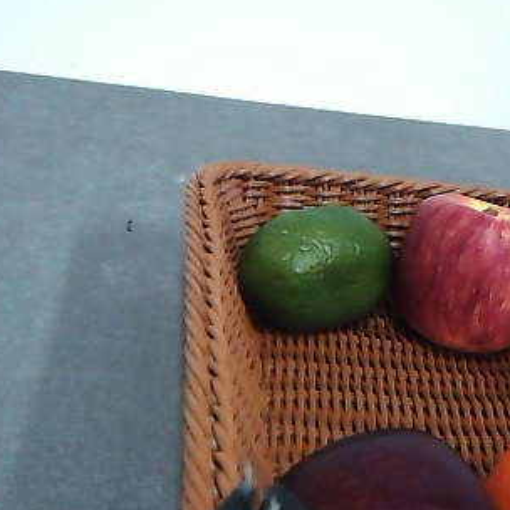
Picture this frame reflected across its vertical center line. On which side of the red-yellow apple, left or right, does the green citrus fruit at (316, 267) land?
Right
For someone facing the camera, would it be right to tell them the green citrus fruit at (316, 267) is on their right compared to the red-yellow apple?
Yes
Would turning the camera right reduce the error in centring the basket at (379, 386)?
Yes
